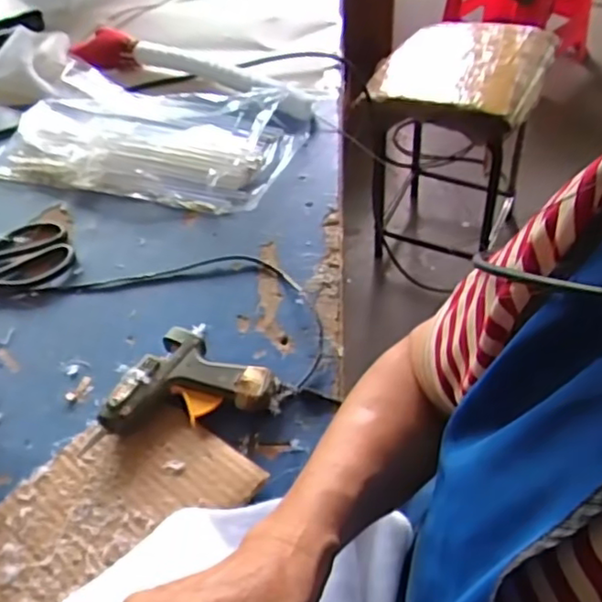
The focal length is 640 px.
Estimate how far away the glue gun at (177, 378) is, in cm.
52.2
